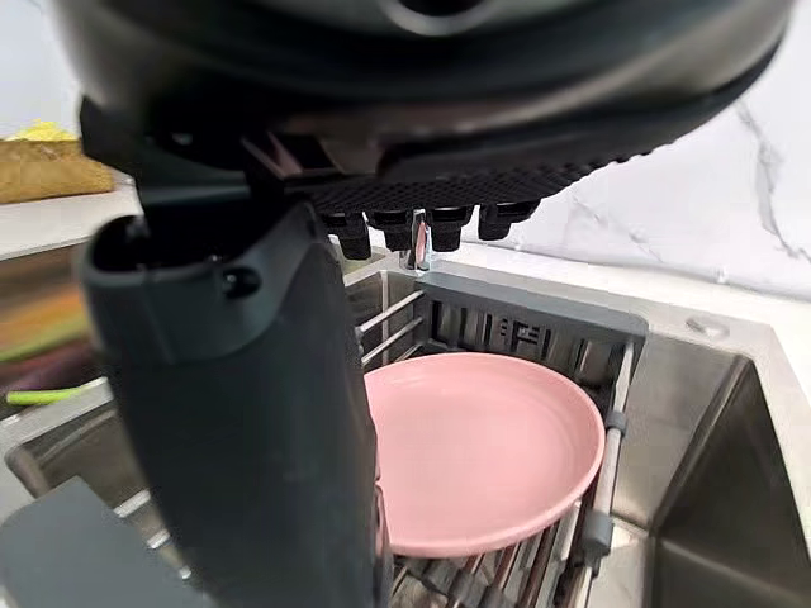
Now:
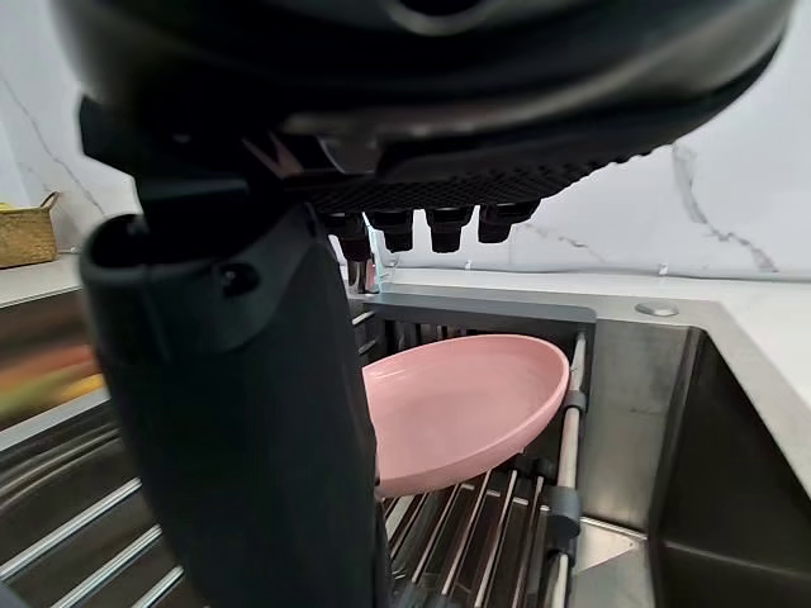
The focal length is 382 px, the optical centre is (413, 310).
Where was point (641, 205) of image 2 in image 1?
[712, 208]
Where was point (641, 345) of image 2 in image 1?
[685, 362]
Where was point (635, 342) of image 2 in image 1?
[679, 358]
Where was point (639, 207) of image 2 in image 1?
[709, 209]
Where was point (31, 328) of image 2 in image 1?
hidden
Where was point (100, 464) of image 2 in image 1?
hidden
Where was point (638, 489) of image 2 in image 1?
[653, 489]
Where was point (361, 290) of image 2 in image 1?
[411, 265]
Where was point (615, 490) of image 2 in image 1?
[630, 486]
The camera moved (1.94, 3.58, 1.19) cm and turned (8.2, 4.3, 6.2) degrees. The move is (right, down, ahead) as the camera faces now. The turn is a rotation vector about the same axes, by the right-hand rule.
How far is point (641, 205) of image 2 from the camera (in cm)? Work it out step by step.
Same point in image 1: (712, 208)
Lens distortion: small
Corrected for the turn = (712, 208) rotated by (-8.2, -4.3, -6.2) degrees = (651, 241)
Disparity in y = 241 - 205 = 36 px
Pixels from centre = 241 - 310 = -69 px
Depth = (focal length * move down - pixels from centre * move ahead) / disparity = (382 * 3.58 - (-69) * 1.19) / 36 = (1367.56 - (-82.11)) / 36 = 1449.67 / 36 = 40.3 cm
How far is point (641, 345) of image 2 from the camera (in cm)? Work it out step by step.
Same point in image 1: (685, 362)
Lens distortion: small
Corrected for the turn = (685, 362) rotated by (-8.2, -4.3, -6.2) degrees = (656, 387)
Disparity in y = 387 - 345 = 42 px
Pixels from centre = 387 - 310 = 77 px
Depth = (focal length * move down - pixels from centre * move ahead) / disparity = (382 * 3.58 - 77 * 1.19) / 42 = (1367.56 - 91.63) / 42 = 1275.93 / 42 = 30.4 cm
